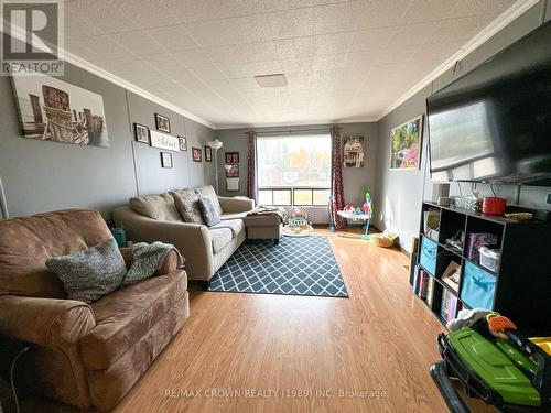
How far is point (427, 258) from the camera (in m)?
1.96
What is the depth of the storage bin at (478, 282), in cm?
137.8
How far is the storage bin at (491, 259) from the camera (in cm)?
127.7
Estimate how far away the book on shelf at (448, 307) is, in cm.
171.1
